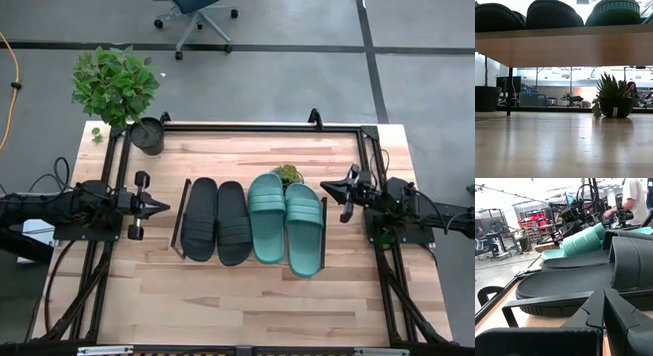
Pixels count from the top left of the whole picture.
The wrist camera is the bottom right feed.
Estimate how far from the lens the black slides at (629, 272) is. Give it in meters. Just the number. 0.18
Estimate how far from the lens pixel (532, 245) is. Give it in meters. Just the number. 6.05
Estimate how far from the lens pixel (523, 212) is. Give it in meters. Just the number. 5.60
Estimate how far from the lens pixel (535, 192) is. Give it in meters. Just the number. 5.31
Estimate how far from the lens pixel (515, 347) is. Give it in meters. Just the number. 0.04
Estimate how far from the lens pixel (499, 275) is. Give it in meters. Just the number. 4.37
